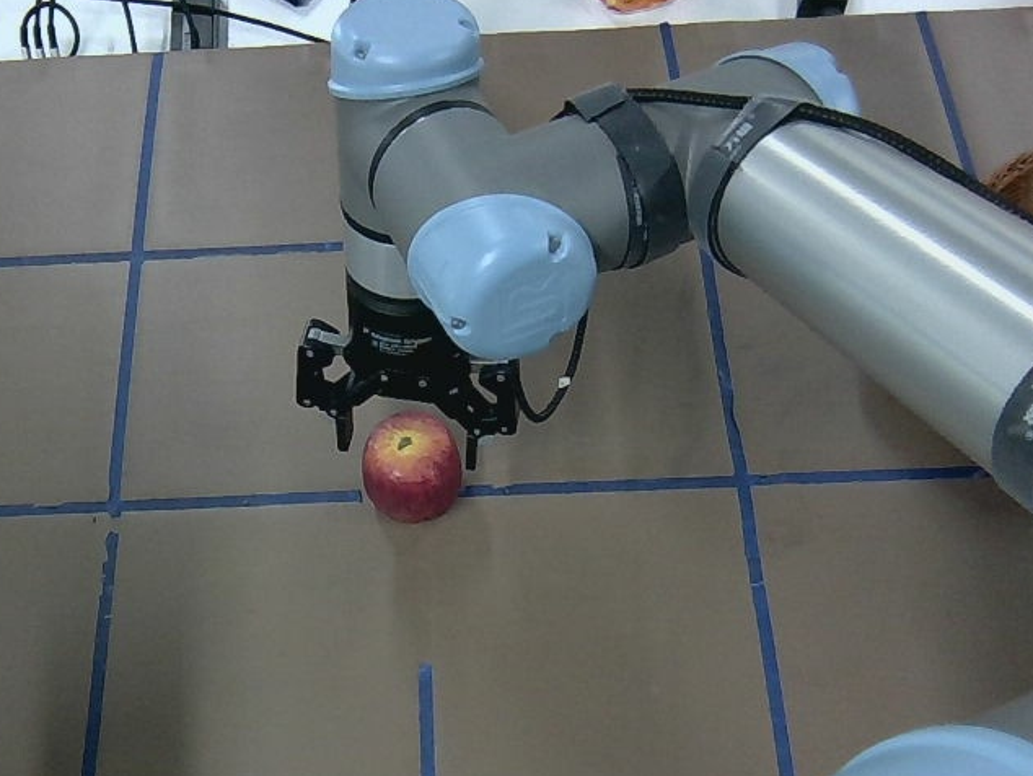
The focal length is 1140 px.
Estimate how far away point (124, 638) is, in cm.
85.0
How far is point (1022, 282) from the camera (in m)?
0.38
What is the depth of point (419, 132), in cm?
53.9
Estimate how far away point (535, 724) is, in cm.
80.3
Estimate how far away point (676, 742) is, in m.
0.80
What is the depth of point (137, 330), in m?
0.96
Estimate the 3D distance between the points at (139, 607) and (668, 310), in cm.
48.9
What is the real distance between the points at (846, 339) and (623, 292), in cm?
52.1
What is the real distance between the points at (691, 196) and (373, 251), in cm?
18.6
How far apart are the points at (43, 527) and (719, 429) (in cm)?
53.8
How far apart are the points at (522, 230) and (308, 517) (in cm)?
42.8
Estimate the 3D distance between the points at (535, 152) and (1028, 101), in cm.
72.0
